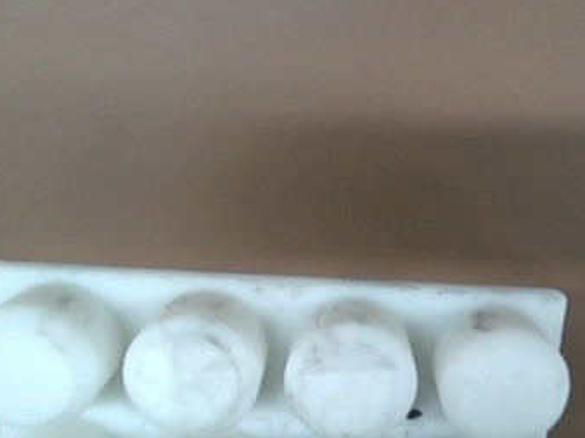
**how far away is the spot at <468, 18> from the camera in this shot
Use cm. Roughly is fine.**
Approximately 14 cm.

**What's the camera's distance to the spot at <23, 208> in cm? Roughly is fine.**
Approximately 15 cm.

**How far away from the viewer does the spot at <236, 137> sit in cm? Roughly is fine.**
Approximately 15 cm.

